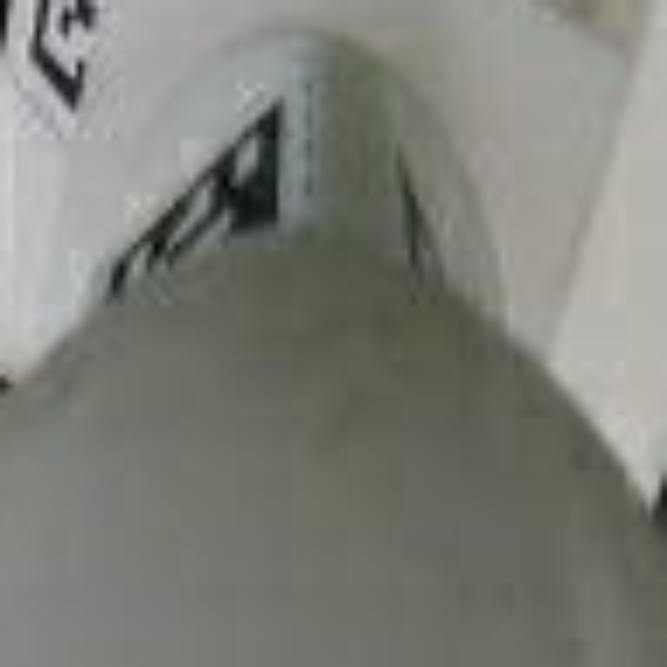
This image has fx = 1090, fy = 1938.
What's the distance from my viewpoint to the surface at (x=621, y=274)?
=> about 0.163 meters
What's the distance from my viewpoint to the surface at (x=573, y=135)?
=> about 0.123 meters
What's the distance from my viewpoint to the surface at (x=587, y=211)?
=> about 0.125 meters
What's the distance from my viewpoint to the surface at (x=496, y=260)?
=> about 0.122 meters
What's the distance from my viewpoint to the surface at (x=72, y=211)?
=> about 0.120 meters
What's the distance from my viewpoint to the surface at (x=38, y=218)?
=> about 0.172 meters
